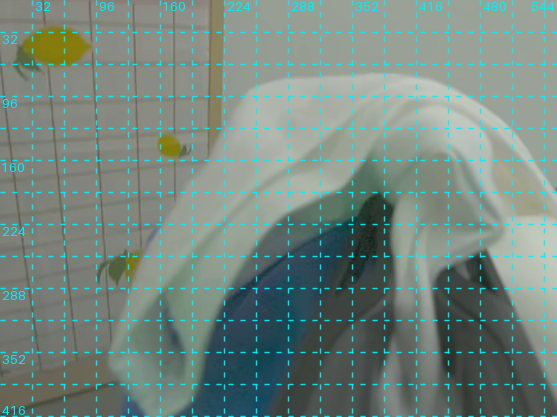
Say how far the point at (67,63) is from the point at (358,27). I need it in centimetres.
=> About 53.8 cm, straight-line.
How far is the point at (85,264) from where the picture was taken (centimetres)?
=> 85.6 cm from the camera.
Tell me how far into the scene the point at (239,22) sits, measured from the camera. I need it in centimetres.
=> Looks like 92.7 cm.
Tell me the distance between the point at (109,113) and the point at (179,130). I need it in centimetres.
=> Looks like 9.3 cm.
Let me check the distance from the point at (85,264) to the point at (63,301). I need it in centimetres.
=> 6.2 cm
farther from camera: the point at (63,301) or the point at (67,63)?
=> Probably the point at (63,301).
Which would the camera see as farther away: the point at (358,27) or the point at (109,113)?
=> It's the point at (358,27).
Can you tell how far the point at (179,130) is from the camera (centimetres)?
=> The depth is 81.2 cm.
